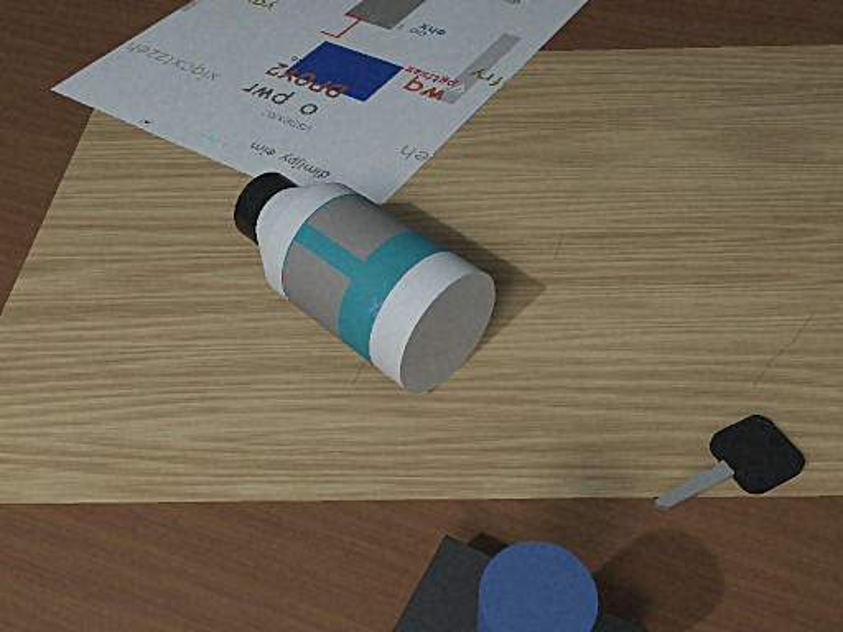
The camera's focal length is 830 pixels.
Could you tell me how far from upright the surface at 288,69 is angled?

~90 degrees

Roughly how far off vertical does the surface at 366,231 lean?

~90 degrees

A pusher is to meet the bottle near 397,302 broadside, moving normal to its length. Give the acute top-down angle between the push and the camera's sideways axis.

~45 degrees

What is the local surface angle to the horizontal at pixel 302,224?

~27 degrees

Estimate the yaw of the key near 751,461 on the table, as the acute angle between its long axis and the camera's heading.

~65 degrees

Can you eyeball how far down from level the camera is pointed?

~49 degrees

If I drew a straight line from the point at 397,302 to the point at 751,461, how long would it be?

~0.13 m

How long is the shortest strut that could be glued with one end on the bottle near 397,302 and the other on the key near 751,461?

~0.09 m

